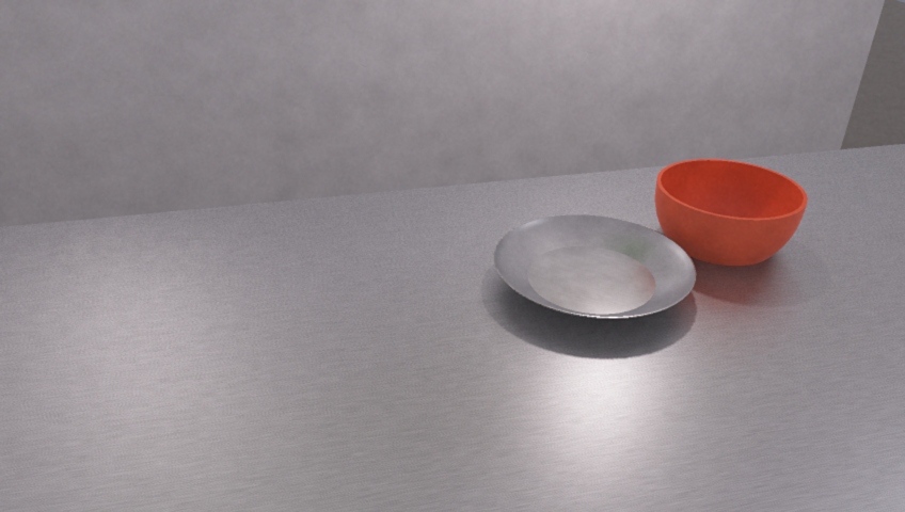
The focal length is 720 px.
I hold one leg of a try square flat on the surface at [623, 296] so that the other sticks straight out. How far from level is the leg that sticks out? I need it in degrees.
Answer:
90°.
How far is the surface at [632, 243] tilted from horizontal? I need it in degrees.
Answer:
28°.
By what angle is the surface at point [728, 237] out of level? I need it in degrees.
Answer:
82°.
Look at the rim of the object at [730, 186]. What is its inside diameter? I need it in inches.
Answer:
6.3 in.
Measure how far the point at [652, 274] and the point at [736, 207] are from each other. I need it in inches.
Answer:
8.0 in.
